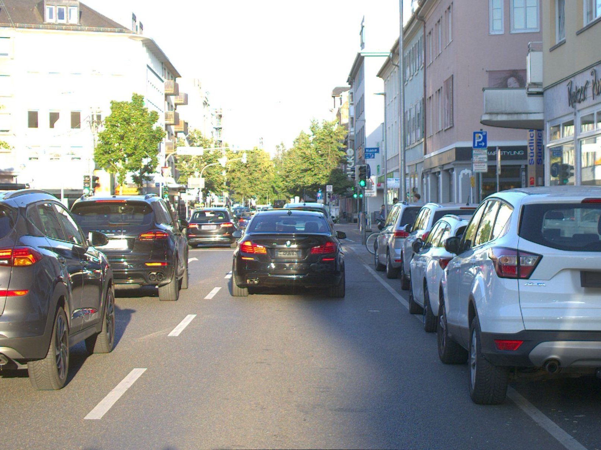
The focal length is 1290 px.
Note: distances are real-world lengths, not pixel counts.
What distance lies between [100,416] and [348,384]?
2.66 m

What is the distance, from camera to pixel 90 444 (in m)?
8.25

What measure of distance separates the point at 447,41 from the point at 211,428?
52.2 metres

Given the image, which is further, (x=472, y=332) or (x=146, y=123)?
(x=146, y=123)

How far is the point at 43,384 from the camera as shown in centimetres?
1019

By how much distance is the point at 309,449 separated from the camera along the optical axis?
819 cm

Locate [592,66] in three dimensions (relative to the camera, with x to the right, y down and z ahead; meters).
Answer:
(6.53, -3.53, 28.74)

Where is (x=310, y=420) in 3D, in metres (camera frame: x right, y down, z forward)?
(0.07, 1.40, 9.28)

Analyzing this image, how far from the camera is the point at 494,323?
937cm

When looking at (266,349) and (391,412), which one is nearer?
(391,412)

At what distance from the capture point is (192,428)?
8.86m

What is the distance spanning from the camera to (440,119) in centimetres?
6279

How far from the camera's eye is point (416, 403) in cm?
1013

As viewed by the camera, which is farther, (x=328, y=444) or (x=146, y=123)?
(x=146, y=123)

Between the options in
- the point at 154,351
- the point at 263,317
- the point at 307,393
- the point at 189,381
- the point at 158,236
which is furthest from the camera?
the point at 158,236

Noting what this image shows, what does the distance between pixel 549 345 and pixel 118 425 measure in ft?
10.0

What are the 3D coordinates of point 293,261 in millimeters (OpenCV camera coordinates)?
(-101, 572, 20402)

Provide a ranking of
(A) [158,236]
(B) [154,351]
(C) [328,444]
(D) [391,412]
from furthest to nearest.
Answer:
(A) [158,236], (B) [154,351], (D) [391,412], (C) [328,444]

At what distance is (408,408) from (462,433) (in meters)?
1.14

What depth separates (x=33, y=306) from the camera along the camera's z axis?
9784mm

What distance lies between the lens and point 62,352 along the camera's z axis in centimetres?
1010

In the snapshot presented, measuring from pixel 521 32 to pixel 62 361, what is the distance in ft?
142

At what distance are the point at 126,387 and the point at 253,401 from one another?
126 cm
